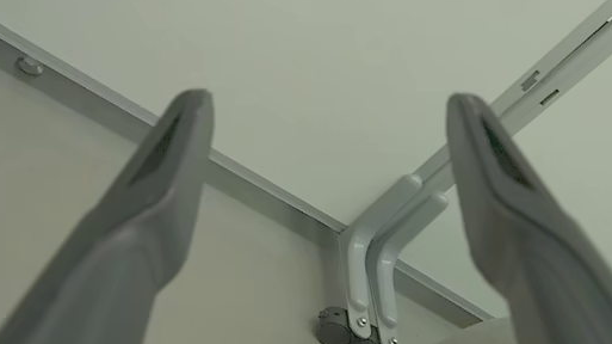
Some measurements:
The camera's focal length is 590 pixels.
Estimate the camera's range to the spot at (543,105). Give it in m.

0.905 m.

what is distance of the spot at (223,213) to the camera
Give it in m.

0.971 m.

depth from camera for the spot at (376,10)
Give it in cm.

78.5 cm.

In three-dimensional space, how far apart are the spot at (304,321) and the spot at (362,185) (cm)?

23.1 cm.

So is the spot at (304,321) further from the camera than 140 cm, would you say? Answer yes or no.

No.

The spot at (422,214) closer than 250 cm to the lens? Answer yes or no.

Yes.

